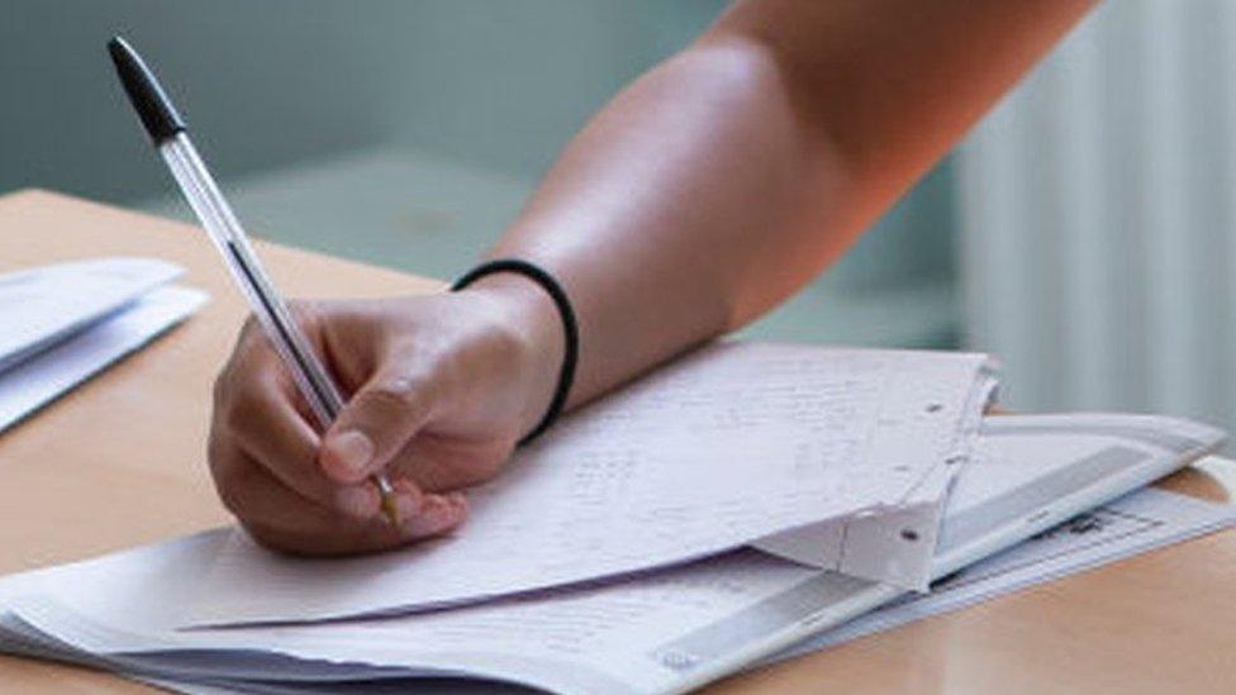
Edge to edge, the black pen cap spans 1 centimetre.
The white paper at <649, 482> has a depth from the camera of 105 centimetres.
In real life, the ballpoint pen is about 15 centimetres long.
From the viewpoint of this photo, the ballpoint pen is 107 centimetres away.
